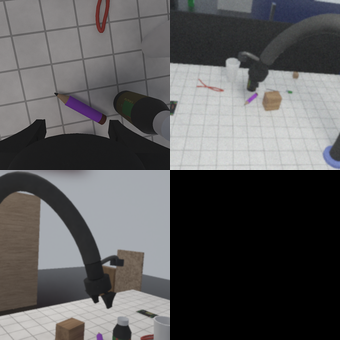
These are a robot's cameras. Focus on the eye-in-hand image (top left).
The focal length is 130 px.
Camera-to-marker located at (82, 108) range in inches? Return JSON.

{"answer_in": 8.6}

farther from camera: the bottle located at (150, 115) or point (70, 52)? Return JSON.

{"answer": "point (70, 52)"}

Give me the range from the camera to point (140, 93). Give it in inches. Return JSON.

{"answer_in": 9.9}

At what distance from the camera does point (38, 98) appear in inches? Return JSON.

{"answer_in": 8.8}

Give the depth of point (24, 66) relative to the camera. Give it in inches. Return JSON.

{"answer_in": 8.5}

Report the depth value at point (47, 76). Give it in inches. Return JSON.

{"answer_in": 8.8}

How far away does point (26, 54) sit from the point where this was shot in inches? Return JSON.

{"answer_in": 8.5}

